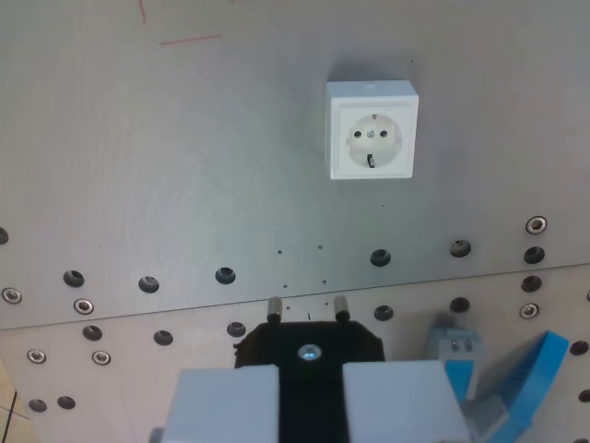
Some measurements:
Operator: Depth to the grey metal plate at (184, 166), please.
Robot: about 45.9 centimeters
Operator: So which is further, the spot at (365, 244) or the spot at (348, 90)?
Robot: the spot at (365, 244)
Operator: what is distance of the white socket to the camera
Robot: about 40.8 centimeters
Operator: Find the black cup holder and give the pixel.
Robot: I can't find the black cup holder in this picture.
